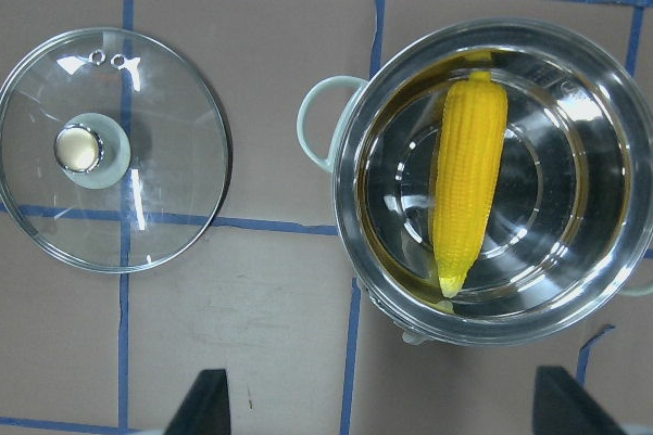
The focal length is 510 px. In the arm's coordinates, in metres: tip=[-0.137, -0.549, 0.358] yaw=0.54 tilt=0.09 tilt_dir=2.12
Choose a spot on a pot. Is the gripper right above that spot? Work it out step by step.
Pot: pixel (350, 205)
Spot straight below the gripper: (366, 276)
Offset right in the picture ≈ -0.012 m
Offset up in the picture ≈ 0.052 m
Picture right, in the arm's axes = (cos(yaw), sin(yaw)) = (cos(0.54), sin(0.54)) = (0.858, 0.514)
Picture up, in the arm's axes = (-sin(yaw), cos(yaw)) = (-0.514, 0.858)
Move = offset right · picture right + offset up · picture up = -0.012 · (0.858, 0.514) + 0.052 · (-0.514, 0.858) = (-0.037, 0.038) m
Goal = tip + move = (-0.137, -0.549) + (-0.037, 0.038) = (-0.174, -0.511) m
Length of the move = √((-0.037)² + 0.038²) = 0.053 m
Lined up (within 0.02 m)? 0.053 ≥ 0.02, so no
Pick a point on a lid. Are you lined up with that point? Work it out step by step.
Lid: pixel (109, 150)
Spot straight below the gripper: (366, 276)
Offset right in the picture ≈ -0.230 m
Offset up in the picture ≈ 0.104 m
Picture right, in the arm's axes = (cos(yaw), sin(yaw)) = (cos(0.54), sin(0.54)) = (0.858, 0.514)
Picture up, in the arm's axes = (-sin(yaw), cos(yaw)) = (-0.514, 0.858)
Move = offset right · picture right + offset up · picture up = -0.230 · (0.858, 0.514) + 0.104 · (-0.514, 0.858) = (-0.251, -0.029) m
Goal = tip + move = (-0.137, -0.549) + (-0.251, -0.029) = (-0.388, -0.578) m
Length of the move = √((-0.251)² + (-0.029)²) = 0.253 m
Lined up (within 0.02 m)? 0.253 ≥ 0.02, so no
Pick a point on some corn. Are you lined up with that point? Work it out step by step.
Corn: pixel (469, 173)
Spot straight below the gripper: (366, 276)
Offset right in the picture ≈ 0.084 m
Offset up in the picture ≈ 0.077 m
Picture right, in the arm's axes = (cos(yaw), sin(yaw)) = (cos(0.54), sin(0.54)) = (0.858, 0.514)
Picture up, in the arm's axes = (-sin(yaw), cos(yaw)) = (-0.514, 0.858)
Move = offset right · picture right + offset up · picture up = 0.084 · (0.858, 0.514) + 0.077 · (-0.514, 0.858) = (0.032, 0.109) m
Goal = tip + move = (-0.137, -0.549) + (0.032, 0.109) = (-0.105, -0.440) m
Length of the move = √(0.032² + 0.109²) = 0.114 m
Lined up (within 0.02 m)? 0.114 ≥ 0.02, so no
